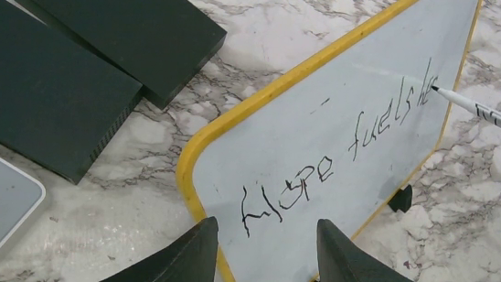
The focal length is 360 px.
- Is the marker at (x=482, y=111) still farther away than 0.3m along the line the tool tip is pointing?
- nope
- With respect to the gripper, is the whiteboard at (x=327, y=141) located on the left or on the right?
- right
- For alignment with the marker at (x=482, y=111), would you move the gripper left or right?
- right
- What's the remaining forward stroke to the whiteboard at (x=327, y=141)?
- 0.078m
